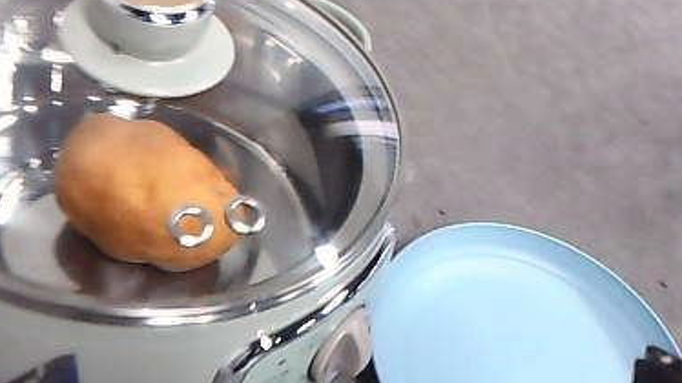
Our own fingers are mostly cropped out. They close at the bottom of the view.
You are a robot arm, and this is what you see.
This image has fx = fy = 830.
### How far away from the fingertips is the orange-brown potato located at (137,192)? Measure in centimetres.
26.5 centimetres

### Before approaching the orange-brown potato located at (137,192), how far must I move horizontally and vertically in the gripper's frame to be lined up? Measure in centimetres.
left by 10.1 centimetres, then down by 5.2 centimetres

